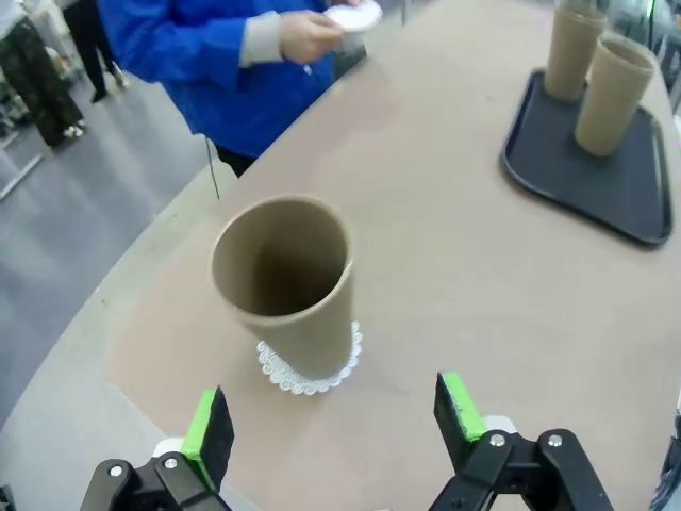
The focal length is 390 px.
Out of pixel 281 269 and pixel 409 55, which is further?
pixel 409 55

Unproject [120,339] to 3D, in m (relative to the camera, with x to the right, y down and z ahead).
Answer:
(-0.251, 0.090, 0.388)

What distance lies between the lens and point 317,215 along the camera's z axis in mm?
243

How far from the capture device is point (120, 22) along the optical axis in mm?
436

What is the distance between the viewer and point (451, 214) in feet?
1.384

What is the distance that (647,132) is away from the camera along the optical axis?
0.470m

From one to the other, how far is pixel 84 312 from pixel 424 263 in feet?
5.117

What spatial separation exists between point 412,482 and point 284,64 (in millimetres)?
650

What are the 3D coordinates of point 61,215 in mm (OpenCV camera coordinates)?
(-1528, -248, 1718)

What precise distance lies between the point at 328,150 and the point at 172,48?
293 millimetres

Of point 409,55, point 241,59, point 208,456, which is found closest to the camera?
point 208,456

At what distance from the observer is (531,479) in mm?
89

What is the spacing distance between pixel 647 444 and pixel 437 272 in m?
0.290

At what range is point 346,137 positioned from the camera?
50.9cm

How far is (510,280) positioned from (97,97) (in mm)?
3072

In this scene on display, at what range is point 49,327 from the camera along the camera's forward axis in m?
1.353

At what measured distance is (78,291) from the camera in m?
1.436

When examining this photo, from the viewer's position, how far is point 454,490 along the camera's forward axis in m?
0.079

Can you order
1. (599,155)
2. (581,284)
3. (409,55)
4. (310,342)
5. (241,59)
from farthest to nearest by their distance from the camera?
1. (409,55)
2. (241,59)
3. (599,155)
4. (581,284)
5. (310,342)

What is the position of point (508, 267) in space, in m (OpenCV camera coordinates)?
(0.176, 0.007, 0.377)

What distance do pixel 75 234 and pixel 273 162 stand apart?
1684 mm

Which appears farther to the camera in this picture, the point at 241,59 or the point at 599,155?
the point at 241,59

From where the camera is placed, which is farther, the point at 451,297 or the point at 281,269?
the point at 451,297
